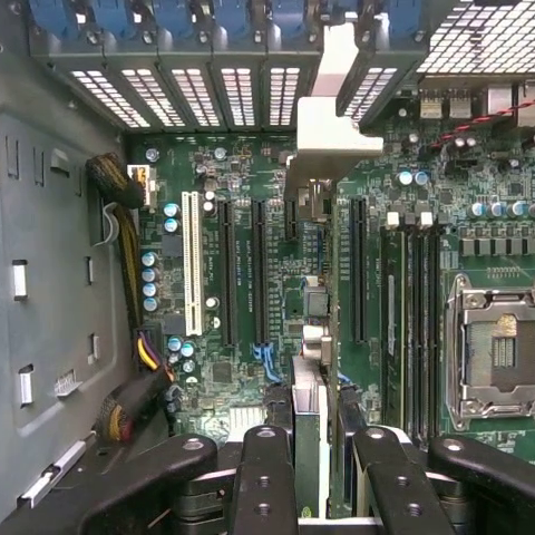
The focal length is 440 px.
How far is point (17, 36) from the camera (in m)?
0.154
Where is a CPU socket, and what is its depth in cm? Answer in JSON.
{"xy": [502, 329], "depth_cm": 28.0}
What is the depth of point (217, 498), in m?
0.098
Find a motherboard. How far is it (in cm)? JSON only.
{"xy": [451, 247], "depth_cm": 27.9}
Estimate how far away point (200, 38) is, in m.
0.161
